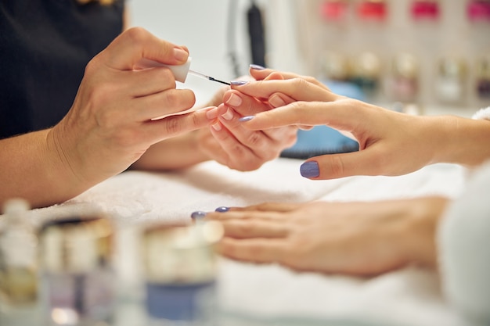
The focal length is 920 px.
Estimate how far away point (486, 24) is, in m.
1.153
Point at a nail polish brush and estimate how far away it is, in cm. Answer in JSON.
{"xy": [179, 70], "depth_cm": 62.6}
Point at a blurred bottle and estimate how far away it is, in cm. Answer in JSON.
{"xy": [404, 78], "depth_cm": 120.2}
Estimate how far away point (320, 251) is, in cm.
50.4
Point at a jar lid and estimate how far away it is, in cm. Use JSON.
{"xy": [181, 252], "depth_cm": 43.3}
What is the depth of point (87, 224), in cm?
44.5
